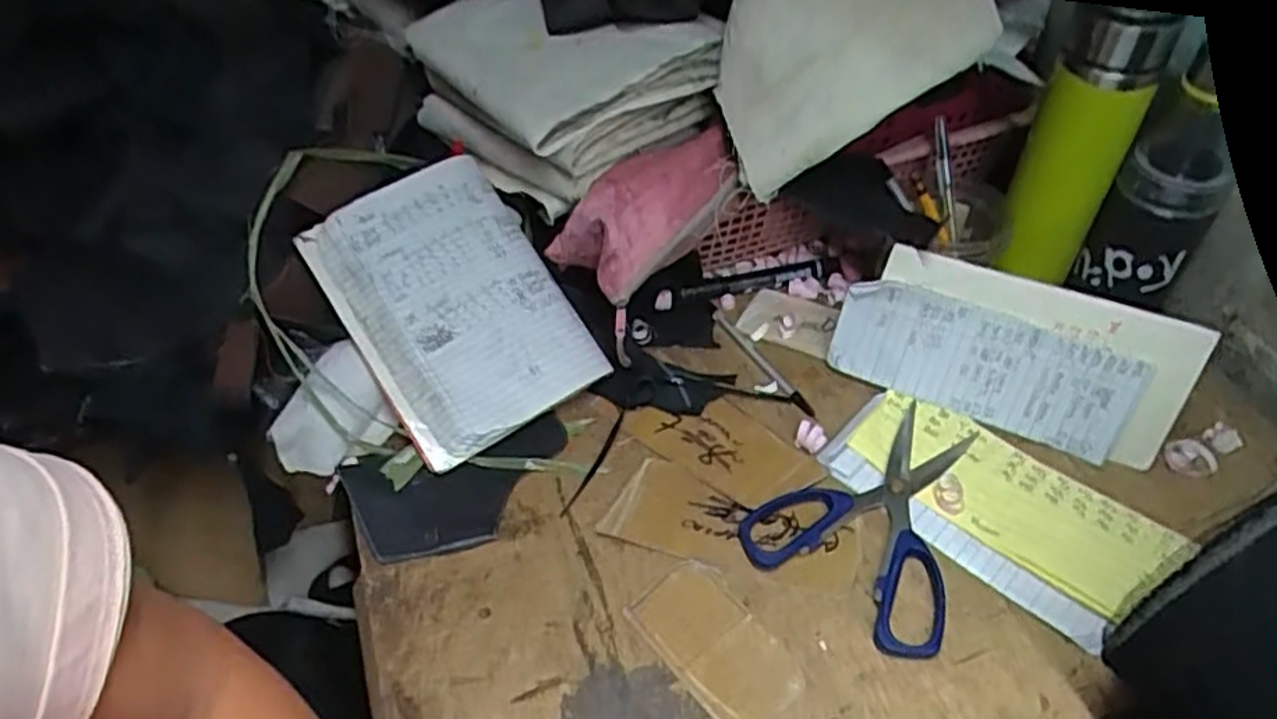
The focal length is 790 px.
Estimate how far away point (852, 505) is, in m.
0.499
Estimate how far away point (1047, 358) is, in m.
0.528
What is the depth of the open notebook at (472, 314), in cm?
56.2
